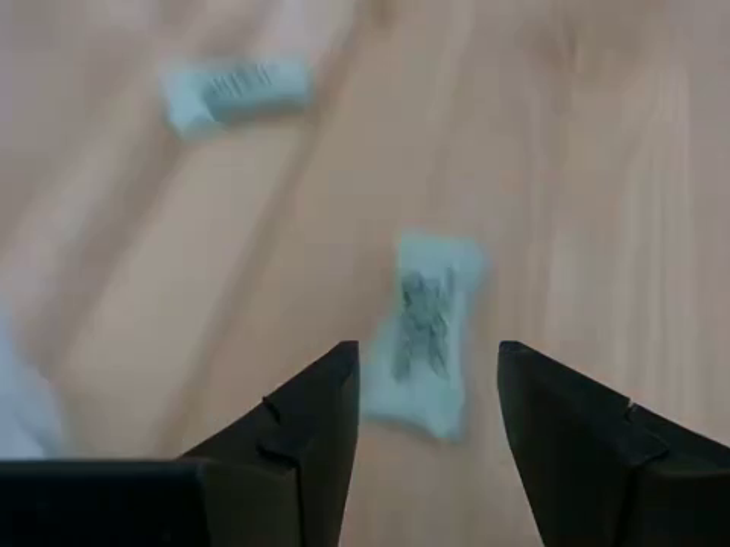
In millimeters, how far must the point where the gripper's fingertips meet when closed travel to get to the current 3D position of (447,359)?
34

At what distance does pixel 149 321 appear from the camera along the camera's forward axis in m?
0.159

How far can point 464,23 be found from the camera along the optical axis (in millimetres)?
226

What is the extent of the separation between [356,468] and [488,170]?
0.373 ft

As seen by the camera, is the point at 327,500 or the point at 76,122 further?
the point at 76,122

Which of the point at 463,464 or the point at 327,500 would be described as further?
the point at 463,464

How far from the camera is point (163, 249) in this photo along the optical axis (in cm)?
17.3

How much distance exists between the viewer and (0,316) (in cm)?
16.4

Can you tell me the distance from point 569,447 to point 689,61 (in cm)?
20.6

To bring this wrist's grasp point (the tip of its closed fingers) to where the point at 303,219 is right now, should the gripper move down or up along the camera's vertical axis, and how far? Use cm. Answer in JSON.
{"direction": "up", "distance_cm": 3.8}

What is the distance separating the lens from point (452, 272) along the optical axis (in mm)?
153

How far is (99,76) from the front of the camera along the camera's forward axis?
8.81 inches

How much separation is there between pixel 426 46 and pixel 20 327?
0.193 metres

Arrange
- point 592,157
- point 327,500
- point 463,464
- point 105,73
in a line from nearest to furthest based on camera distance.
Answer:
1. point 327,500
2. point 463,464
3. point 592,157
4. point 105,73

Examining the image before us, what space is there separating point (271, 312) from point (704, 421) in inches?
5.10

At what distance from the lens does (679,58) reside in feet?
0.672

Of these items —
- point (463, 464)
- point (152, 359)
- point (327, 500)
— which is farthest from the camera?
point (152, 359)

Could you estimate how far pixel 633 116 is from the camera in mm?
190

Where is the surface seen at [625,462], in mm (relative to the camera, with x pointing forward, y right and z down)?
(59, 32, 23)

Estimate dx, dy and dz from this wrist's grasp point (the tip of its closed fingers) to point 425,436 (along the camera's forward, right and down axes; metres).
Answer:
(0.026, 0.002, 0.026)

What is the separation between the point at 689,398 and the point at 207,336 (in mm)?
143

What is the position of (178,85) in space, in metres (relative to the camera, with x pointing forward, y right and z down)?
(0.212, -0.079, -0.080)

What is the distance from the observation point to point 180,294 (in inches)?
6.43

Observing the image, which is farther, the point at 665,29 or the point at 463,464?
the point at 665,29

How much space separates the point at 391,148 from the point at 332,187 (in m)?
0.029

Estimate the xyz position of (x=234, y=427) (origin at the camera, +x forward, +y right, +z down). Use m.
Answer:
(0.067, -0.018, 0.021)

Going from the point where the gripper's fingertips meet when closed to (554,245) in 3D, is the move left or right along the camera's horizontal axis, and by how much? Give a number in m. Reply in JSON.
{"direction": "right", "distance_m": 0.049}
